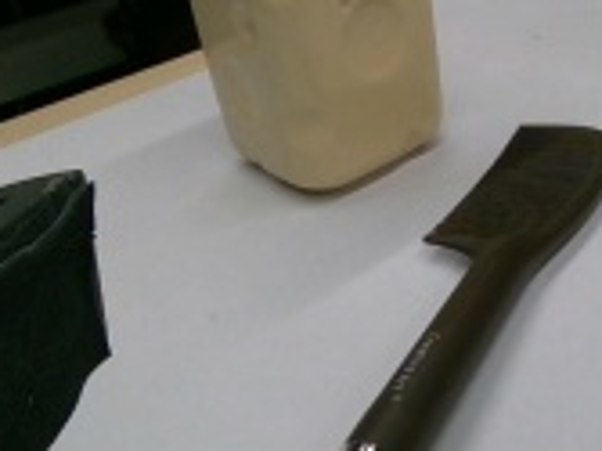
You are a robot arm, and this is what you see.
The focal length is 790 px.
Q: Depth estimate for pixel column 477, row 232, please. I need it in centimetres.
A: ~27.2 centimetres
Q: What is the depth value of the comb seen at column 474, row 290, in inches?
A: ~9.3 inches
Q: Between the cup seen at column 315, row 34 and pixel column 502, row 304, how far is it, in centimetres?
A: ~12.5 centimetres
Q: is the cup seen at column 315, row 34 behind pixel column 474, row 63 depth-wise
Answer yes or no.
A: no
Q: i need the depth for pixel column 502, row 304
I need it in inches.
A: ~9.3 inches
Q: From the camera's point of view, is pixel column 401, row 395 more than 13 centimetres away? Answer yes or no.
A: yes
